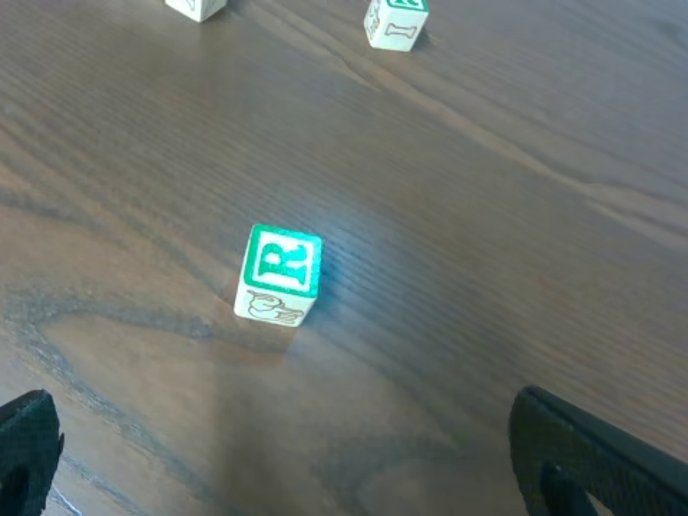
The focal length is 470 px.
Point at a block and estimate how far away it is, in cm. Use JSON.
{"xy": [283, 260], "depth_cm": 18.7}
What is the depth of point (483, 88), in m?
0.319
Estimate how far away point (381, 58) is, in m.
0.314
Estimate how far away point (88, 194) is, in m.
0.220
